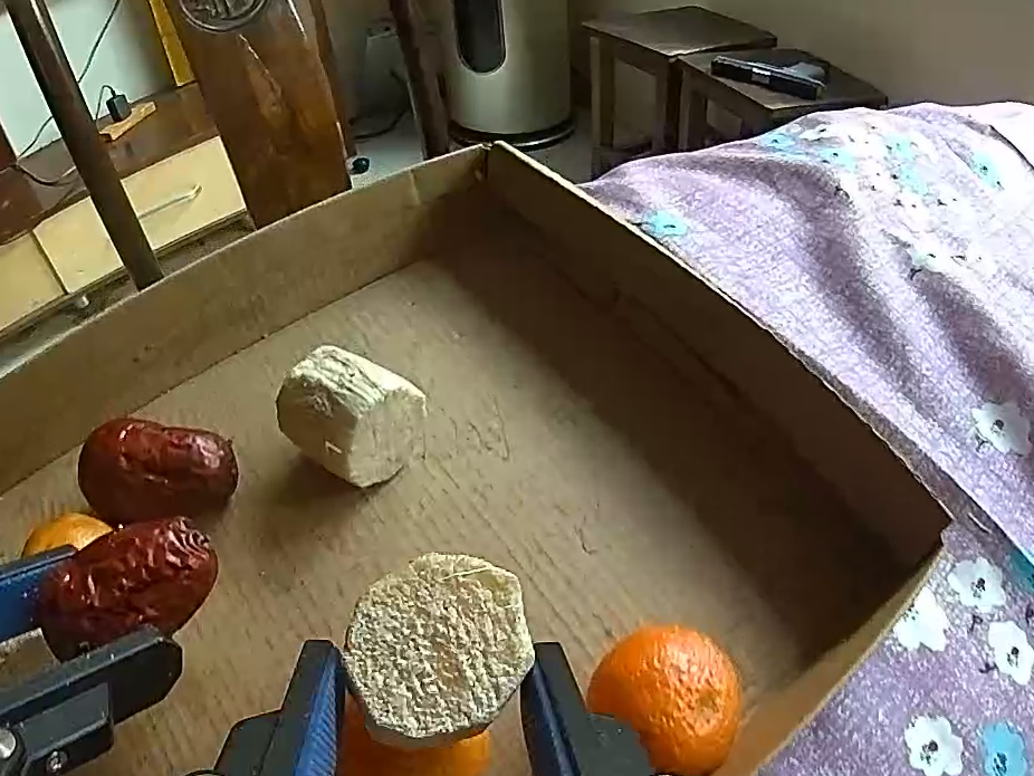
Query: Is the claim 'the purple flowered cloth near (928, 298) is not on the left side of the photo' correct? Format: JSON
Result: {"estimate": "yes"}
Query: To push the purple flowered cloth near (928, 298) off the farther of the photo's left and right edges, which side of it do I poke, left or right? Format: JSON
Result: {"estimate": "right"}
